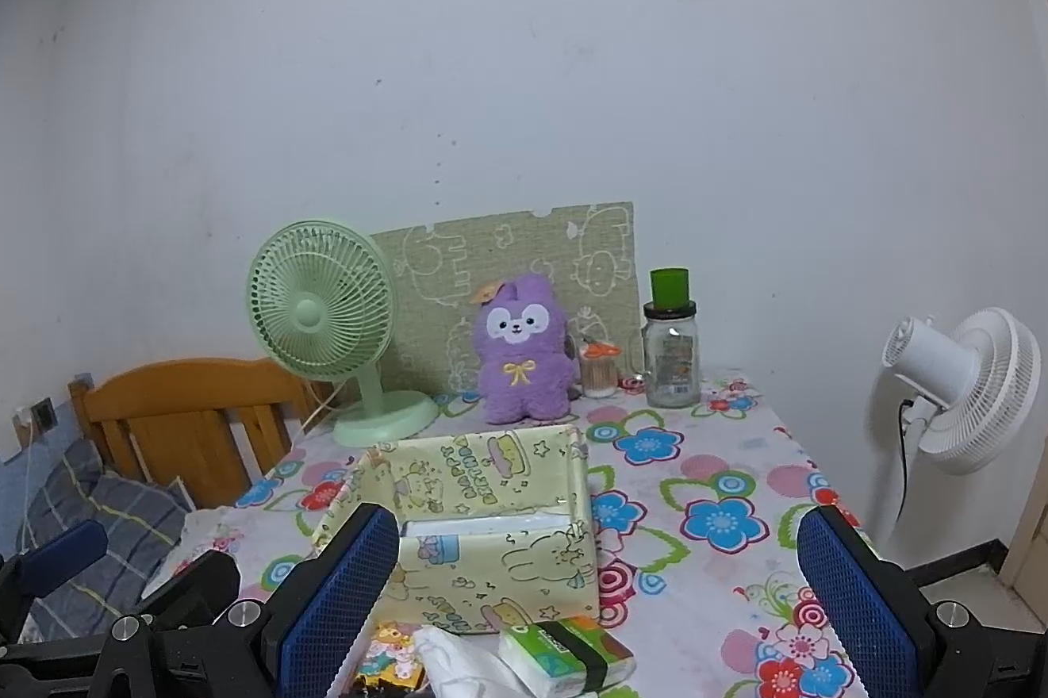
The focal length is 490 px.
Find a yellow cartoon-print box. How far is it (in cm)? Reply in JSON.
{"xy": [492, 512], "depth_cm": 43.9}
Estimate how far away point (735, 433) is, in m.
0.58
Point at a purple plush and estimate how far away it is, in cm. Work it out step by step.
Position in the image: (519, 326)
Edge pixels: (477, 353), (564, 344)
Apparent size = sqrt((564 - 477)**2 + (353 - 344)**2) = 87 px
Actual size ~ 12.5 cm
Distance = focal length * actual size / apparent size = 490 * 12.5 / 87 = 70.4 cm
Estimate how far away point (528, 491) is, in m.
0.44
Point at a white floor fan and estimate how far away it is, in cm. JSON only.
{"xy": [977, 376], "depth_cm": 59.4}
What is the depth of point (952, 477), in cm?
91.5
